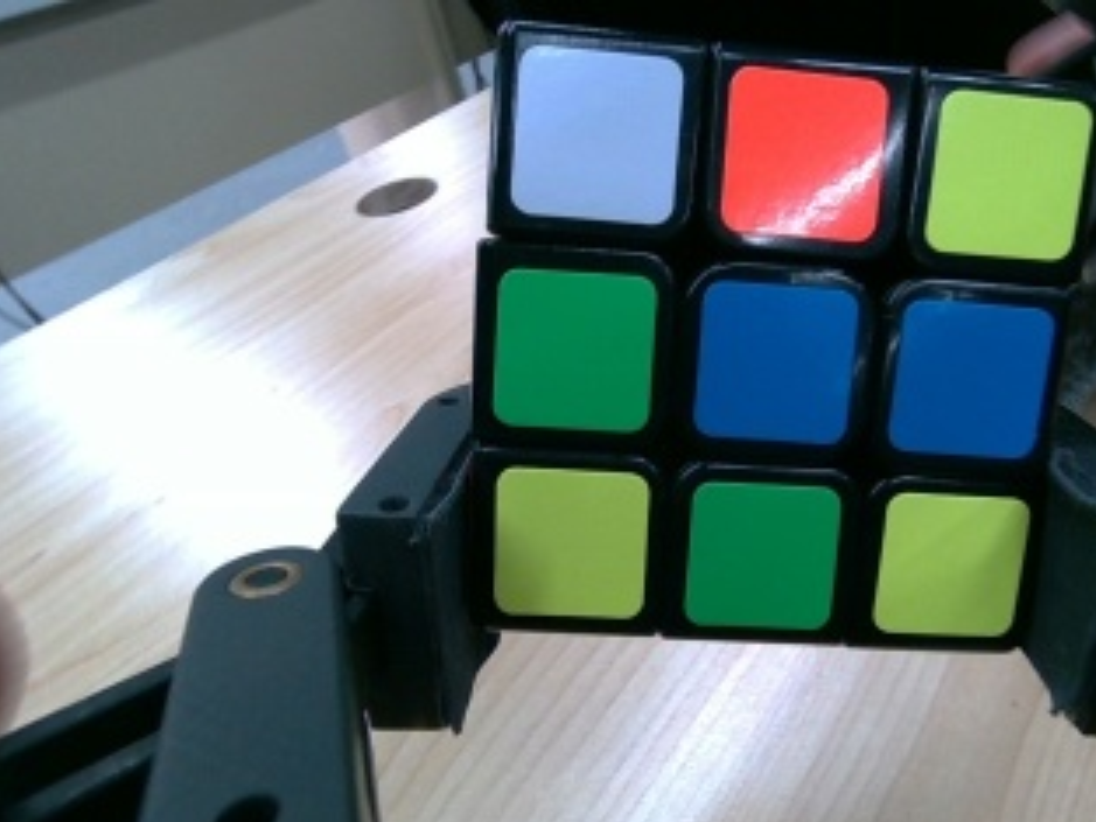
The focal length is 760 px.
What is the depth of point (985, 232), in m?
0.080
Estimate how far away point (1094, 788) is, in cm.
15.7
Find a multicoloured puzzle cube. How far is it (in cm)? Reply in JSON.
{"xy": [782, 253], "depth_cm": 8.0}
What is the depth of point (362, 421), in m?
0.290
